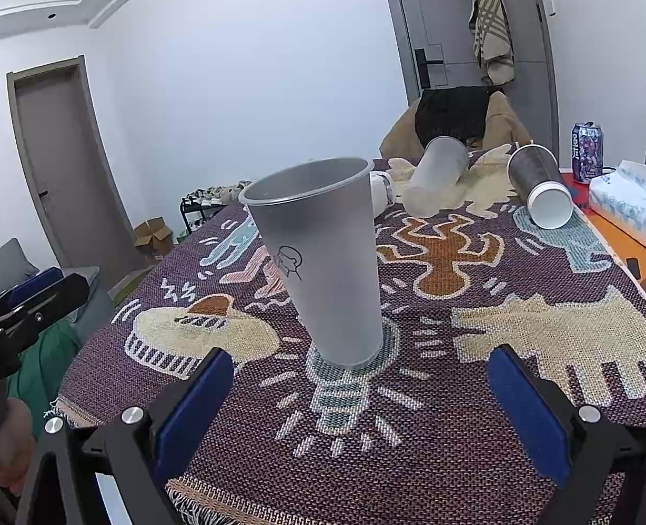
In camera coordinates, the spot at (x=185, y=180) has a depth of 233cm.
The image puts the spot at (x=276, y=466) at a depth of 19cm.
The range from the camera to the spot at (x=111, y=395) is 28cm.
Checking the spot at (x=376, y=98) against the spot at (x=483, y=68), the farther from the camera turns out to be the spot at (x=376, y=98).
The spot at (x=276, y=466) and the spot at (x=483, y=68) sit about 185cm from each other.
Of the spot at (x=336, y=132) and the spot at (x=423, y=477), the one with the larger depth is the spot at (x=336, y=132).
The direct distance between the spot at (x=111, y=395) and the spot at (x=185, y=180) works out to 236cm.
